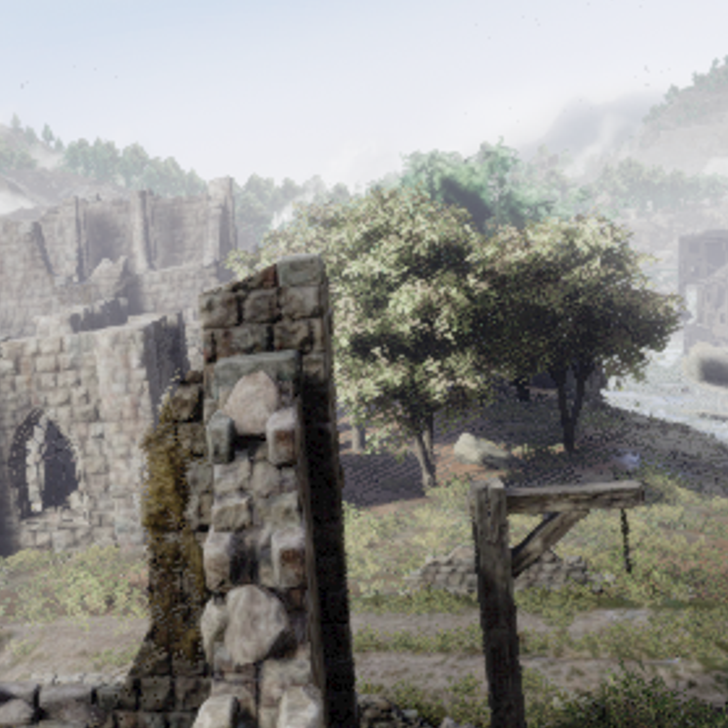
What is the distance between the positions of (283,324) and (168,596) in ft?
11.1

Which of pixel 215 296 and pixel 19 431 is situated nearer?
pixel 215 296

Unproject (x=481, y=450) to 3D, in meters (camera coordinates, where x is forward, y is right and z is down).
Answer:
(29.21, 3.61, 2.76)

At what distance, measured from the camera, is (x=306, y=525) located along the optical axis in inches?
294

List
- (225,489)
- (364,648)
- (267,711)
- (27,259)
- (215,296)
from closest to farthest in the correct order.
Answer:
(267,711)
(225,489)
(215,296)
(364,648)
(27,259)

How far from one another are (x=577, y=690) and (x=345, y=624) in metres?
6.18

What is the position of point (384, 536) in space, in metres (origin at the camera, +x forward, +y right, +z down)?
(21.87, 0.33, 4.27)

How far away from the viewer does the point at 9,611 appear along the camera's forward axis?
60.3 ft

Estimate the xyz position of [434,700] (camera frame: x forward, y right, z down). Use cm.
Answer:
(1382, 94, 517)

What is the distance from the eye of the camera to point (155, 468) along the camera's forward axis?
30.1 ft

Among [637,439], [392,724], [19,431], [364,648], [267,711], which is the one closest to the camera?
[267,711]

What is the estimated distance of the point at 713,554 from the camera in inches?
771

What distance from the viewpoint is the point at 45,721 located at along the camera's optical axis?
972cm

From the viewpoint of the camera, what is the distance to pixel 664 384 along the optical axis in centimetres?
6415

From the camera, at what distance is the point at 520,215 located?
134 ft

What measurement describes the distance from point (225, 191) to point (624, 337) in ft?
87.2

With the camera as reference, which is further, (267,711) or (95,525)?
(95,525)

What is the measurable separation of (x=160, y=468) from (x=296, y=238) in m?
25.0

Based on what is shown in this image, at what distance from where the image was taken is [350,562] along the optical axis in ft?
65.9

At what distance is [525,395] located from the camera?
43.8 meters

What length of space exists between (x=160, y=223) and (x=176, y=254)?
7.07ft

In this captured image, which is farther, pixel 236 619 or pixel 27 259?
pixel 27 259

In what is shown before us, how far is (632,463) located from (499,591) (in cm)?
2235
